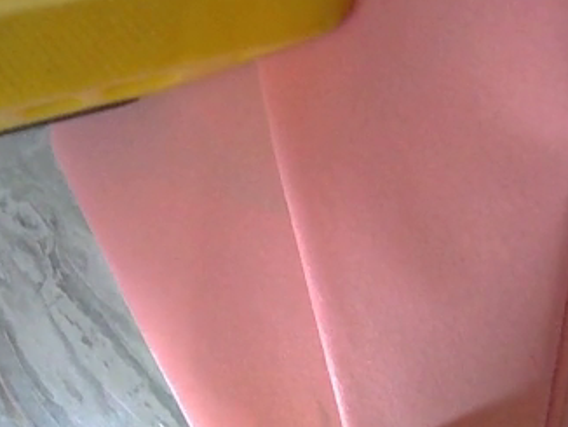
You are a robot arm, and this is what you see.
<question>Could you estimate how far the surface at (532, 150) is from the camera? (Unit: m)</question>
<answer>Approximately 0.071m</answer>
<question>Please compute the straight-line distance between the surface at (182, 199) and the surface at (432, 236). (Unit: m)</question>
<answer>Approximately 0.044m</answer>
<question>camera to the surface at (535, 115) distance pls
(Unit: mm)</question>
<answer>Approximately 71mm</answer>
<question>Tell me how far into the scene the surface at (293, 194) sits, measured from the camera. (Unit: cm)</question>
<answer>Approximately 9.3cm</answer>
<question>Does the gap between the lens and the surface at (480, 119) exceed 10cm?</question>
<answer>No</answer>
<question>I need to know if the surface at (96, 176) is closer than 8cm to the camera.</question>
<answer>No</answer>
